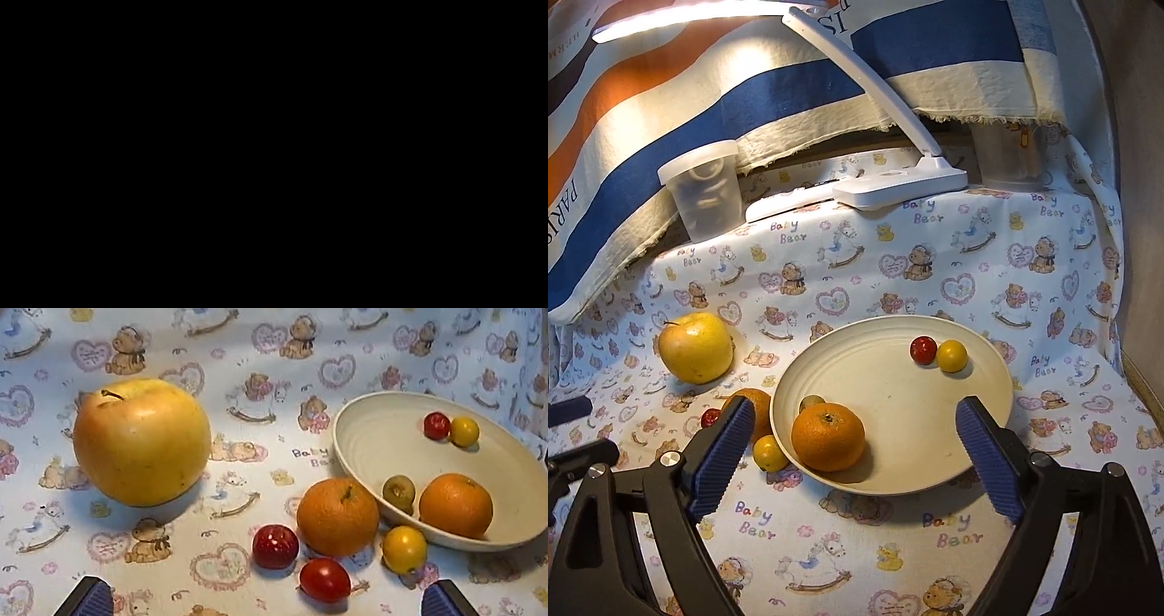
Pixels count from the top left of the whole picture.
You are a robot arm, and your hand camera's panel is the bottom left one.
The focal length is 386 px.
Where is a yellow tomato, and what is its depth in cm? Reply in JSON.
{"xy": [404, 548], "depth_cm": 20.9}
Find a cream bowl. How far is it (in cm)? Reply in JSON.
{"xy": [517, 486], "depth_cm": 28.5}
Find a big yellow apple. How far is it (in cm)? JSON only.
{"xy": [141, 449], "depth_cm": 20.9}
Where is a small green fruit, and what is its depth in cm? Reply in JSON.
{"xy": [398, 490], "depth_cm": 24.9}
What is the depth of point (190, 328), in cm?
25.5
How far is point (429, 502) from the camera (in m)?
0.227
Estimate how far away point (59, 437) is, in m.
0.265
